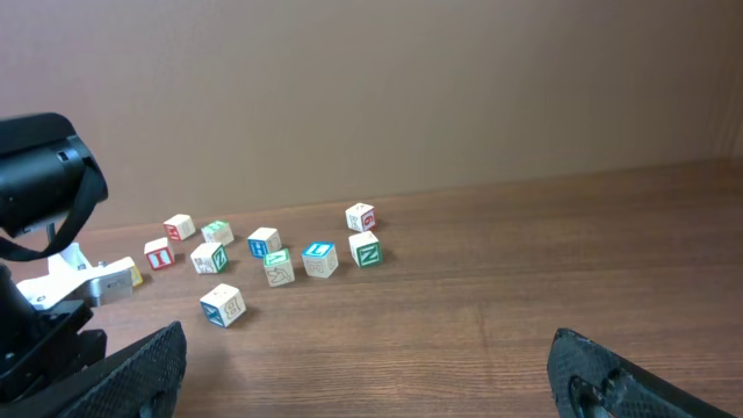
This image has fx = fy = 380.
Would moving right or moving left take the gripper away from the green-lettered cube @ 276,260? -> right
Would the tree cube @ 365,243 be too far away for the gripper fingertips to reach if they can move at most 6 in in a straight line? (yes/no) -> yes
